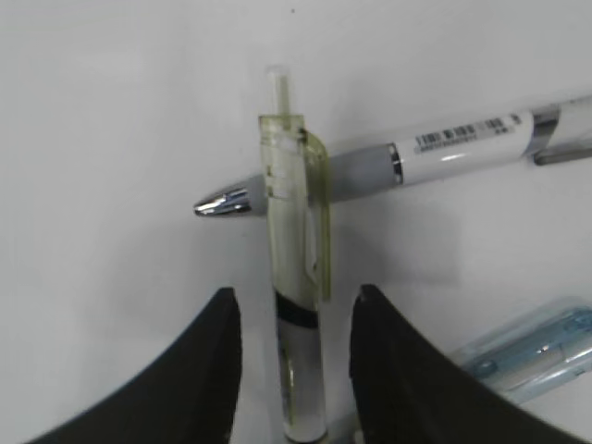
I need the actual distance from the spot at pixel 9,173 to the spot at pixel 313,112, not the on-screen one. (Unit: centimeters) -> 8.8
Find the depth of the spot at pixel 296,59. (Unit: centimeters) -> 12.0
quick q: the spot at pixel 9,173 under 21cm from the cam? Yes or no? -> yes
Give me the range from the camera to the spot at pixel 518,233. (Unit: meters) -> 0.125
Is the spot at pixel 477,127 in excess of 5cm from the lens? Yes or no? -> yes
